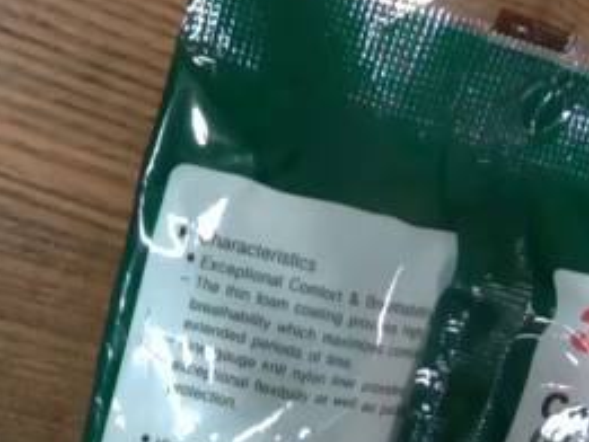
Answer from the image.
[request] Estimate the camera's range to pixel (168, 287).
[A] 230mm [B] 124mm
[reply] B
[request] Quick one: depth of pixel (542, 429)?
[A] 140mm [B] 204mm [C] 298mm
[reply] A
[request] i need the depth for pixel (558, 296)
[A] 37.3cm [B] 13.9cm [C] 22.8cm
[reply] B
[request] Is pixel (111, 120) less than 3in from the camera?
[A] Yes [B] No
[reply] B
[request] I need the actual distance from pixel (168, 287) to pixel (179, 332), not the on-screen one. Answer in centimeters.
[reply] 0.8cm
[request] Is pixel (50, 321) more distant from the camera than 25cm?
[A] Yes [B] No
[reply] B
